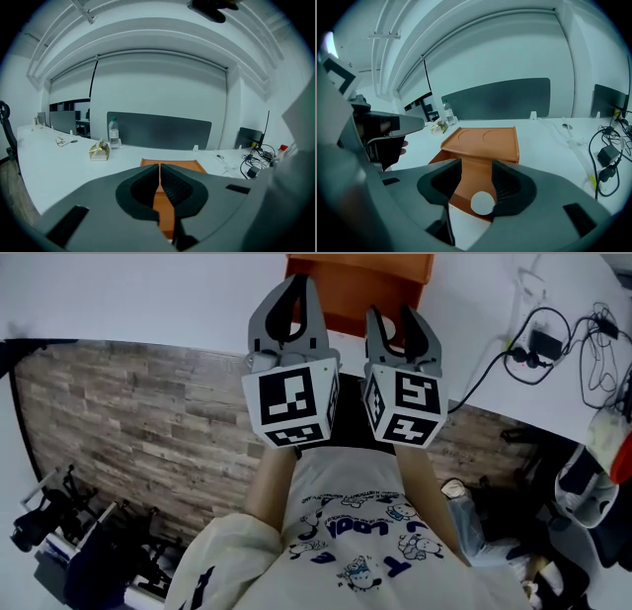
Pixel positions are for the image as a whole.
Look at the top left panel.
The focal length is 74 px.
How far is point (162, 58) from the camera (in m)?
0.681
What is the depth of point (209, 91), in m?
0.745
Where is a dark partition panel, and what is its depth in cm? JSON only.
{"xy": [157, 130], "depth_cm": 53.9}
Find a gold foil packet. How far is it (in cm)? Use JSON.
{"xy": [99, 151], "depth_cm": 32.9}
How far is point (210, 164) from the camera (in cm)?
40.4
